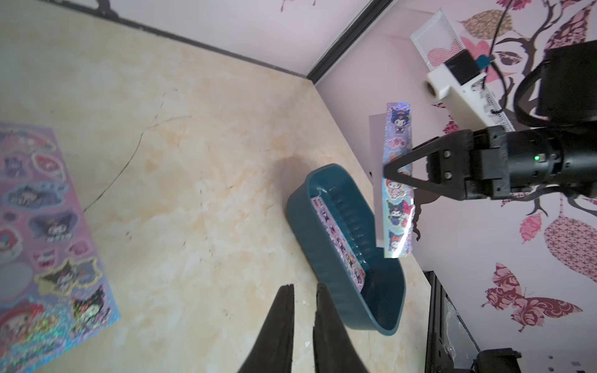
Q1. The sticker sheet located at (57, 301) within 10 cm of the fingers' ends?
a: Yes
b: No
A1. b

